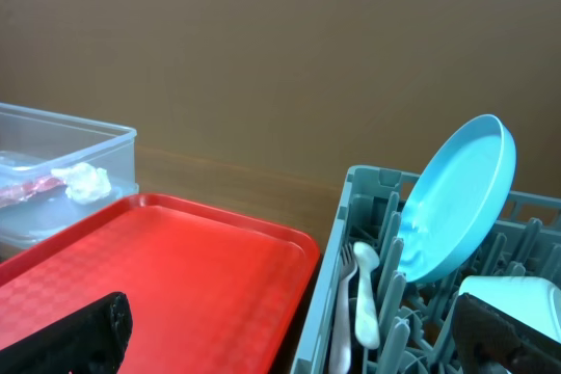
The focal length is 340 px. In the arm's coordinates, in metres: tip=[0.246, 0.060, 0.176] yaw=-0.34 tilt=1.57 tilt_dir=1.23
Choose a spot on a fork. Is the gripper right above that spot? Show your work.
Fork: pixel (342, 321)
Spot straight below the gripper: below the image
Gap right in the image ≈ 0.059 m
Gap up in the image ≈ 0.145 m
Image right, in the arm's axes = (cos(yaw), sin(yaw)) = (cos(-0.34), sin(-0.34)) = (0.943, -0.333)
Image up, in the arm's axes = (-sin(yaw), cos(yaw)) = (0.333, 0.943)
Move = gap right × image right + gap up × image up = 0.059 × (0.943, -0.333) + 0.145 × (0.333, 0.943) = (0.104, 0.117) m
Goal = tip + move = (0.246, 0.060) + (0.104, 0.117) = (0.350, 0.177) m
Length of the move = √(0.104² + 0.117²) = 0.157 m
Lined up (within 0.02 m)? 0.157 ≥ 0.02, so no
